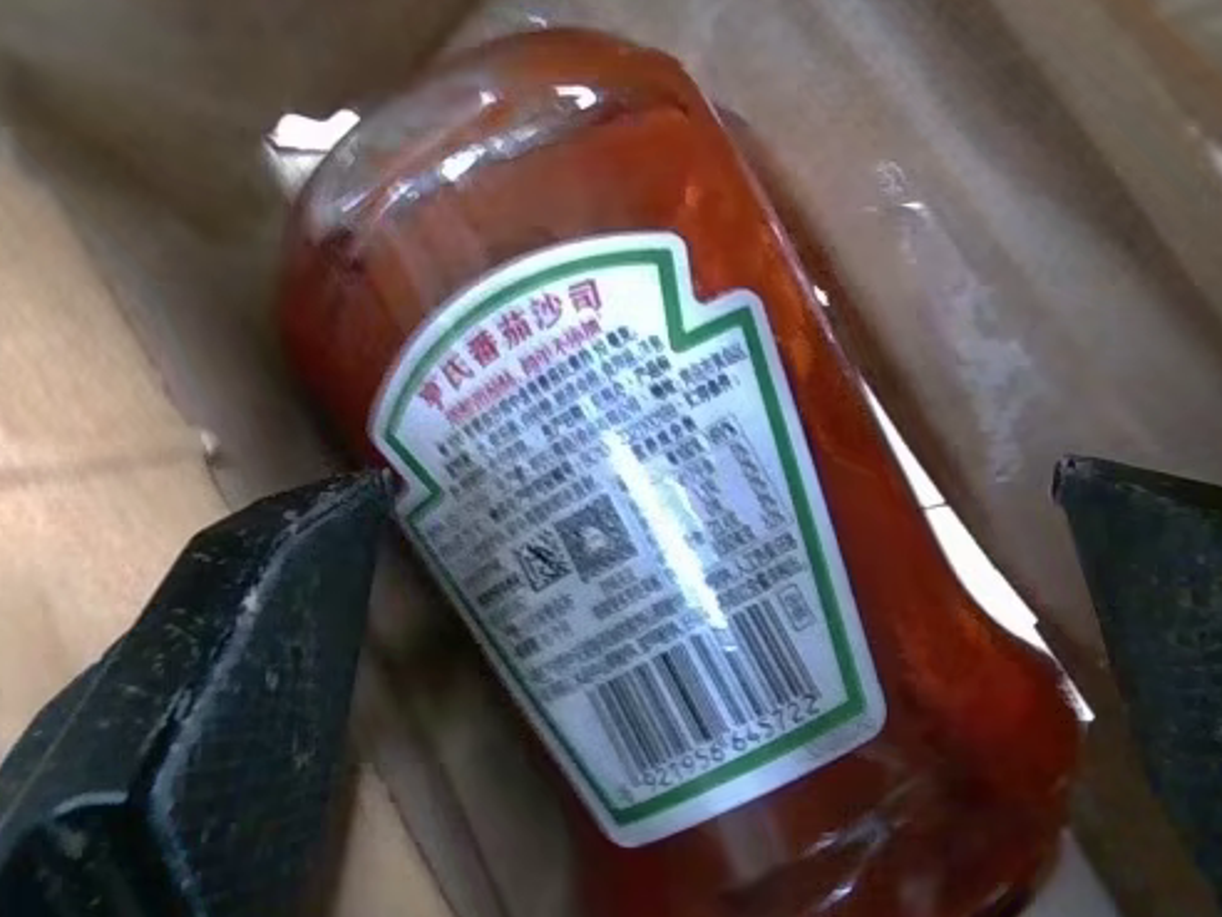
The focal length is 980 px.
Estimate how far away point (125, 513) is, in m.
0.089
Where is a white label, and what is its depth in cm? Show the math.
Pixel: (592, 431)
Edges: (526, 259), (725, 807)
Span in pixels = sqrt((725 - 526)**2 + (807 - 259)**2) = 583 px
Physical span ~ 5.9 cm
Depth = focal length * physical span / span in pixels = 980 * 5.9 / 583 = 9.9 cm
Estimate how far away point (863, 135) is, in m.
0.124
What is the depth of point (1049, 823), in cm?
10.8
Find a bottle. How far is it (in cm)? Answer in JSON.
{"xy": [552, 311], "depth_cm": 9.9}
